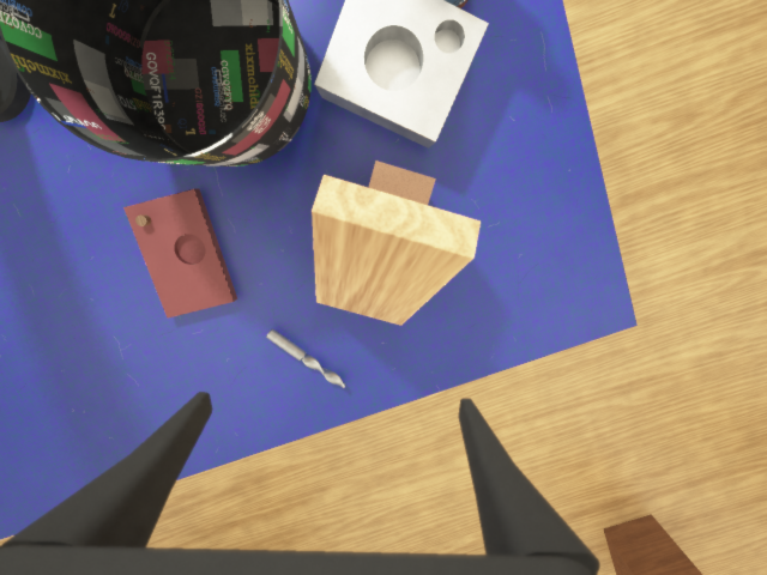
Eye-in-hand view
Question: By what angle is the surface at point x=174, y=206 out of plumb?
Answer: approx. 90 deg

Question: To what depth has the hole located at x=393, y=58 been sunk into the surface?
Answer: approx. 33 millimeters

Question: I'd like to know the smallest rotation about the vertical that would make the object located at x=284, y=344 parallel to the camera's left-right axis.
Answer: approx. 38 deg

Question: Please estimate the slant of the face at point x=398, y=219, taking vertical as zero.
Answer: approx. 60 deg

